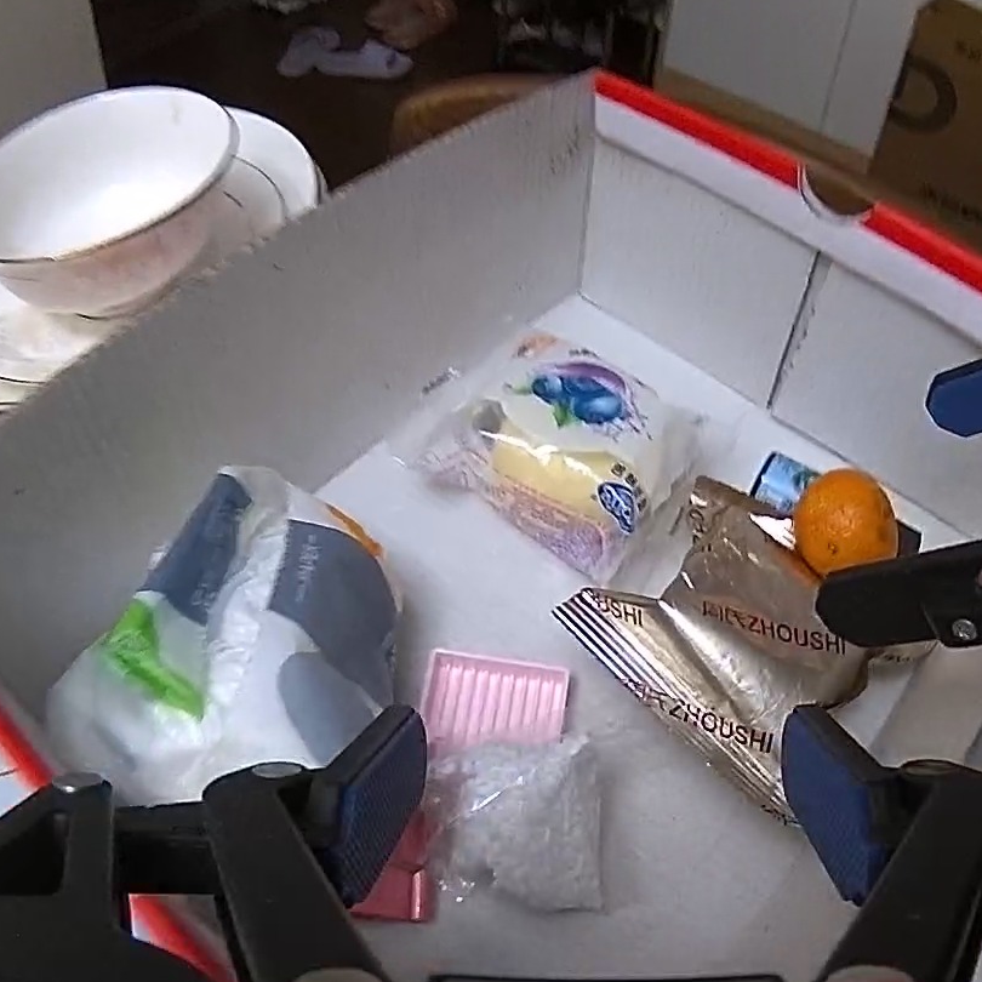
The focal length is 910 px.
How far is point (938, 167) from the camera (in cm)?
152.6
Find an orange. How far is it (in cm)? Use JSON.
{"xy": [840, 523], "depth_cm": 26.9}
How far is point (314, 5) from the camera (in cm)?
220.1
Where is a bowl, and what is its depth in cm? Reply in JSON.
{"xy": [92, 205], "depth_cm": 31.1}
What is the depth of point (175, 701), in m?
0.176
